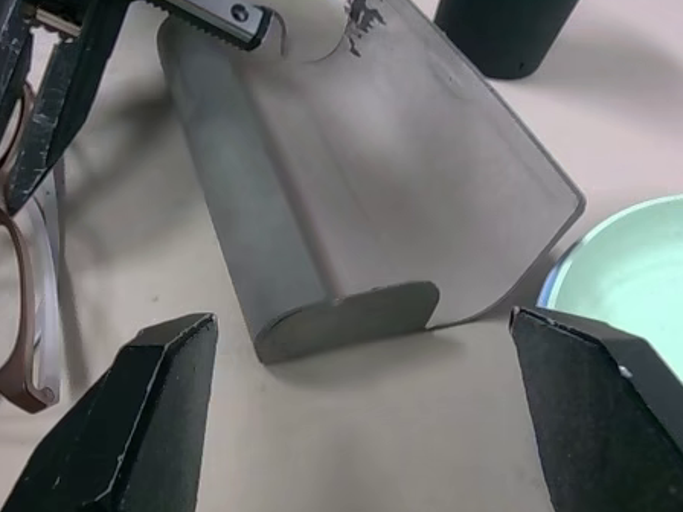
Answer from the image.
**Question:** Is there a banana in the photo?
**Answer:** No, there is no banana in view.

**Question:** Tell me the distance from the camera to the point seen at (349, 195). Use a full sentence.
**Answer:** The picture puts the point seen at (349, 195) at a depth of 0.220 m.

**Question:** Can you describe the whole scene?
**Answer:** A grey sheet-like object with raised edges and a dark mark near the top lies on a pale surface, with dark gripper fingers at the bottom corners. A light green round dish is partly visible on the right, and a dark cylindrical object stands at the top right. On the left are some brown loops beside a shiny strip, and a black and silver tool-like item reaches in from the top left.

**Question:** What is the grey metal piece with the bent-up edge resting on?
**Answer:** It is resting on a pale, plain flat surface.

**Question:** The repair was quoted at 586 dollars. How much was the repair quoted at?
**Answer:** The repair was quoted at 586 dollars.

